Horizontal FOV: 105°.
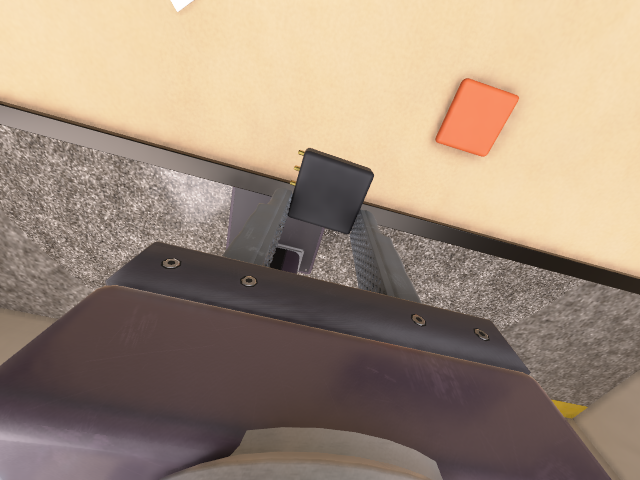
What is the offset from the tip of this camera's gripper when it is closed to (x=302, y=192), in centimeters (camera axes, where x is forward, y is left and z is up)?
(-1.1, 1.4, 1.4)

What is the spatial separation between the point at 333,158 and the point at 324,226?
49 millimetres

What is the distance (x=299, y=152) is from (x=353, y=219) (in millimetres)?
63

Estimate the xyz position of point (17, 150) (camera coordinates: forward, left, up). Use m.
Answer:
(1.141, 1.391, 0.411)

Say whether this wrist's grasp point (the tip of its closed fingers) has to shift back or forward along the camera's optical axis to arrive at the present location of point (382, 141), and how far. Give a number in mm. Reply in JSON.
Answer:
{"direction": "forward", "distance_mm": 183}

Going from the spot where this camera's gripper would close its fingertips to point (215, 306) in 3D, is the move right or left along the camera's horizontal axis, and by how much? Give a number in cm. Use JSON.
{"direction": "left", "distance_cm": 2.6}

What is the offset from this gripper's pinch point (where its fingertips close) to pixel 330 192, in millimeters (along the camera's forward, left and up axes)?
(-12, -6, 14)

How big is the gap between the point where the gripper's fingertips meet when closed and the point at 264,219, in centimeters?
6.8

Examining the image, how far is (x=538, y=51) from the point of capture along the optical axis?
1.030 feet

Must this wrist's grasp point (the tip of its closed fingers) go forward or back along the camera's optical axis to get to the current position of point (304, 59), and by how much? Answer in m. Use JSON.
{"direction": "forward", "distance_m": 0.138}

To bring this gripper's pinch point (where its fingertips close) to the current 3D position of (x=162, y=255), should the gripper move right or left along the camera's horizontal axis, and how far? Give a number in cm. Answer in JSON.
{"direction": "left", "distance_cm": 4.5}

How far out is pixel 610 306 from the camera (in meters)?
1.509

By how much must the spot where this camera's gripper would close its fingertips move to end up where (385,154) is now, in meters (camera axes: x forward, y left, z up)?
(0.191, -0.097, 0.111)

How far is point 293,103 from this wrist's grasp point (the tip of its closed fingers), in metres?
0.239

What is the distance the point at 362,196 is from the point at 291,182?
0.057m

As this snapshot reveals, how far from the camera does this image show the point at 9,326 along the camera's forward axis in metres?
1.528

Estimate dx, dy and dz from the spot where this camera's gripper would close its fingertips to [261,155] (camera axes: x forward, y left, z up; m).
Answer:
(0.195, 0.091, 0.110)

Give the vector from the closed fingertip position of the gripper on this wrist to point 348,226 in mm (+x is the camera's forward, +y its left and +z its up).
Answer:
(0, -20, -9)

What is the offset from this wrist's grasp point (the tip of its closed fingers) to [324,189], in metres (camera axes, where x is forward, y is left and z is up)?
(-0.013, -0.001, 0.016)

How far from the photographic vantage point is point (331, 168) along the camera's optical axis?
16.5cm
